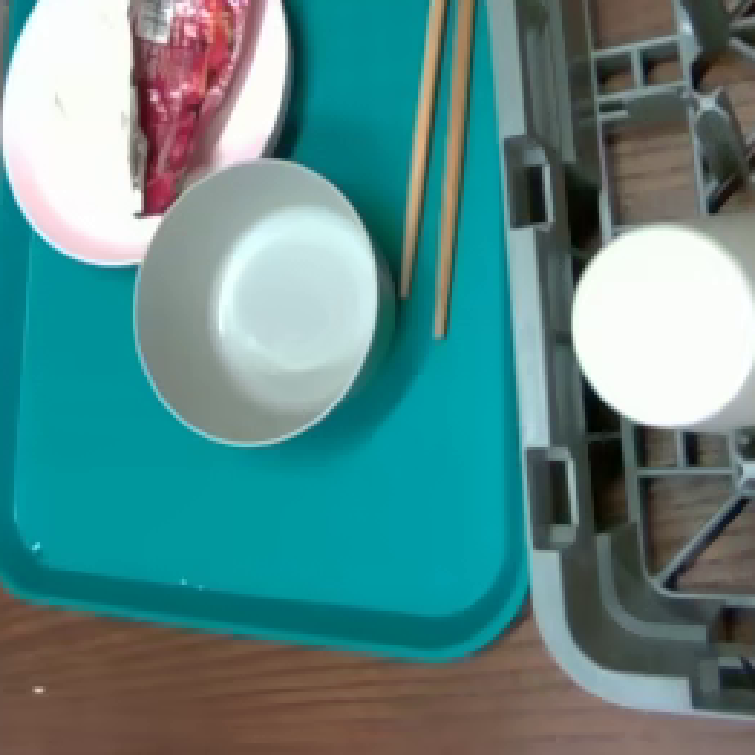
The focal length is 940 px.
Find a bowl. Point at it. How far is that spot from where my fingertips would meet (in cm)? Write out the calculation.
Where the fingertips would meet: at (315, 587), depth ≈ 9.5 cm
Bowl: at (263, 306), depth ≈ 43.7 cm
Forward = object depth − fingertip depth = 43.7 − 9.5 = 34.2 cm
Right of the fingertips ≈ -2.5 cm
Down from the fingertips ≈ -0.6 cm
Distance = √(forward² + right² + down²) = √(34.2² + (-2.5)² + (-0.6)²) = 34.3 cm
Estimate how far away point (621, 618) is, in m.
0.287
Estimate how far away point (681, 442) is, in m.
0.333
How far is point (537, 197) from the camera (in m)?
0.297
